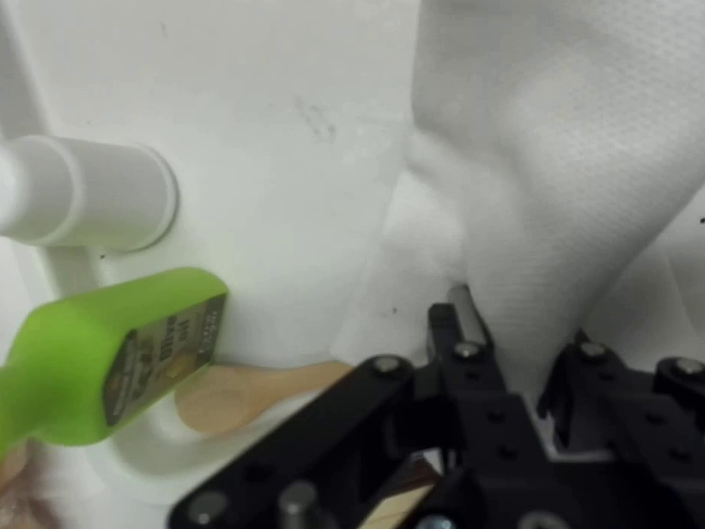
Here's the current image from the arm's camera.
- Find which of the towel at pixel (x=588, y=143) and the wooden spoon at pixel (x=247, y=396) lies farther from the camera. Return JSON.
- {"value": "wooden spoon"}
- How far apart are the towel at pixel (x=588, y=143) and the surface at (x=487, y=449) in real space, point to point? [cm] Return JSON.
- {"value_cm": 6.9}
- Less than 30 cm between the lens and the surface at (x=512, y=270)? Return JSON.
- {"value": true}
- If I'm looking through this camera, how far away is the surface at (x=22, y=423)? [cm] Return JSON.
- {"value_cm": 14.7}
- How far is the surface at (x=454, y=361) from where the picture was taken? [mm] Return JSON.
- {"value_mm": 121}
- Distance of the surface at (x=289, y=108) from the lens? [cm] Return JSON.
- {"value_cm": 22.6}
